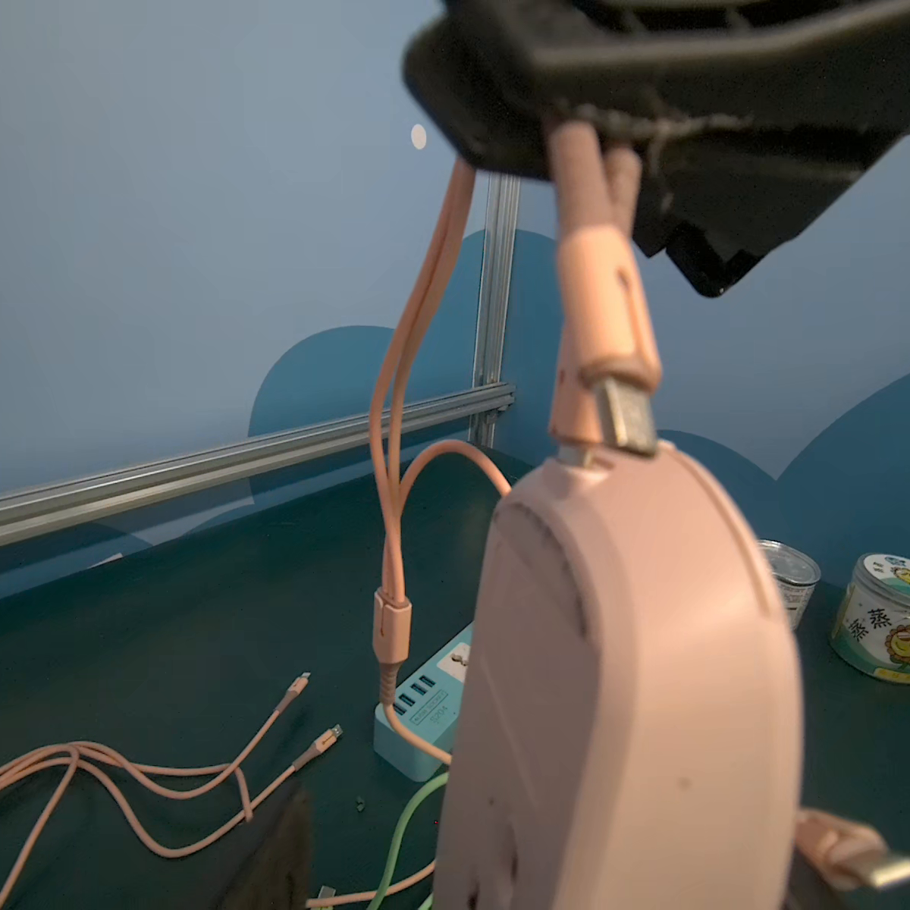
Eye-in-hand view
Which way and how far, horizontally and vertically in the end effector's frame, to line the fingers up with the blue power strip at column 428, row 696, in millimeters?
left: 50mm and down: 183mm
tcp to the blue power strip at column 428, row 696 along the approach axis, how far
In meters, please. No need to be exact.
0.19m
